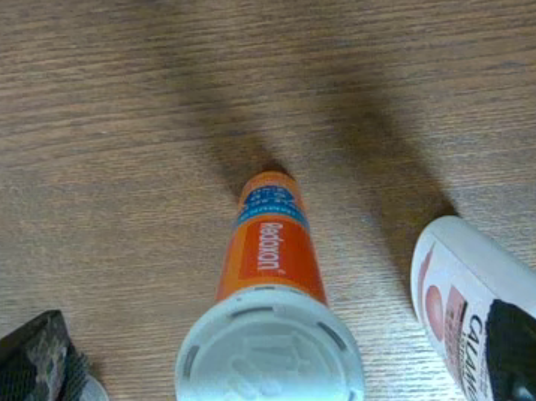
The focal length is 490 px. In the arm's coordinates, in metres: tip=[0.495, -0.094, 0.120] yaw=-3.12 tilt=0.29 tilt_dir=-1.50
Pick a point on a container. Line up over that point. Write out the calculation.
Container: at (270, 361)
Going straight down, the gripper lands at: (256, 338)
Offset right in the picture ≈ 0.003 m
Offset up in the picture ≈ 0.003 m
Picture right, in the arm's axes = (cos(yaw), sin(yaw)) = (cos(-3.12), sin(-3.12)) = (-1.000, -0.022)
Picture up, in the arm's axes = (-sin(yaw), cos(yaw)) = (0.022, -1.000)
Move = offset right * picture right + offset up * picture up = 0.003 * (-1.000, -0.022) + 0.003 * (0.022, -1.000) = (-0.003, -0.003) m
Goal = tip + move = (0.495, -0.094) + (-0.003, -0.003) = (0.492, -0.097) m
Distance to move = sqrt((-0.003)^2 + (-0.003)^2) = 0.004 m
Lined up before moving (within 0.02 m)? 0.004 < 0.02, so yes
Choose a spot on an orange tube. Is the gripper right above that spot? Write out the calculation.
Orange tube: at (270, 258)
Going straight down, the gripper lands at: (256, 338)
Offset right in the picture ≈ 0.002 m
Offset up in the picture ≈ 0.011 m
Picture right, in the arm's axes = (cos(yaw), sin(yaw)) = (cos(-3.12), sin(-3.12)) = (-1.000, -0.022)
Picture up, in the arm's axes = (-sin(yaw), cos(yaw)) = (0.022, -1.000)
Move = offset right * picture right + offset up * picture up = 0.002 * (-1.000, -0.022) + 0.011 * (0.022, -1.000) = (-0.002, -0.011) m
Goal = tip + move = (0.495, -0.094) + (-0.002, -0.011) = (0.493, -0.105) m
Distance to move = sqrt((-0.002)^2 + (-0.011)^2) = 0.011 m
Lined up (within 0.02 m)? 0.011 < 0.02, so yes
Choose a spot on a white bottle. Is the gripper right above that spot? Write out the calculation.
White bottle: at (466, 273)
Going straight down, the gripper lands at: (256, 338)
Offset right in the picture ≈ 0.071 m
Offset up in the picture ≈ -0.014 m (as if seen from straight overhead; perspective puts the point's pixel above the landing spot)
Picture right, in the arm's axes = (cos(yaw), sin(yaw)) = (cos(-3.12), sin(-3.12)) = (-1.000, -0.022)
Picture up, in the arm's axes = (-sin(yaw), cos(yaw)) = (0.022, -1.000)
Move = offset right * picture right + offset up * picture up = 0.071 * (-1.000, -0.022) + (-0.014) * (0.022, -1.000) = (-0.071, 0.012) m
Goal = tip + move = (0.495, -0.094) + (-0.071, 0.012) = (0.424, -0.082) m
Distance to move = sqrt((-0.071)^2 + 0.012^2) = 0.072 m
Lined up (within 0.02 m)? 0.072 >= 0.02, so no
